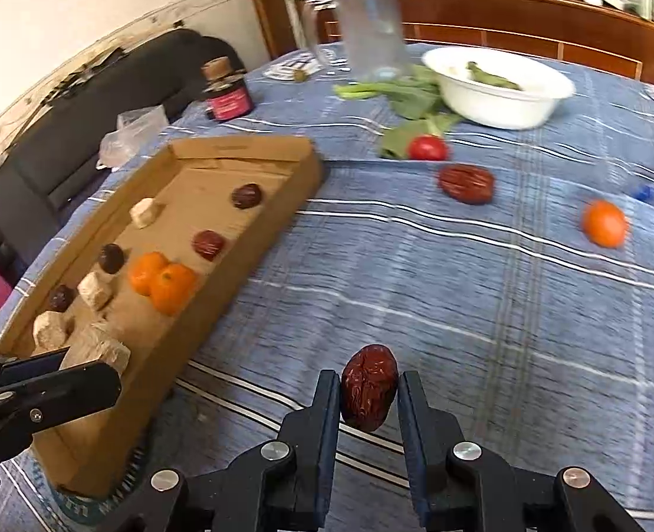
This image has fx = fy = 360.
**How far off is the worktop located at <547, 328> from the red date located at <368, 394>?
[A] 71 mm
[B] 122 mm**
B

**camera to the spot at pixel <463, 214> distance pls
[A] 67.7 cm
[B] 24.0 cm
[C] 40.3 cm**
B

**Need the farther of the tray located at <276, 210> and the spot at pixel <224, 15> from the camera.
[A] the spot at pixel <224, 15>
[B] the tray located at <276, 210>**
A

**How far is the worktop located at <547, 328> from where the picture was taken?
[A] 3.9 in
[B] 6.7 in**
B

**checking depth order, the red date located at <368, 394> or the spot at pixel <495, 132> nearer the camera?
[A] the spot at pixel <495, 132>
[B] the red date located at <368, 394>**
B

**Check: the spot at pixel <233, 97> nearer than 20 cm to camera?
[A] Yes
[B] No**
B

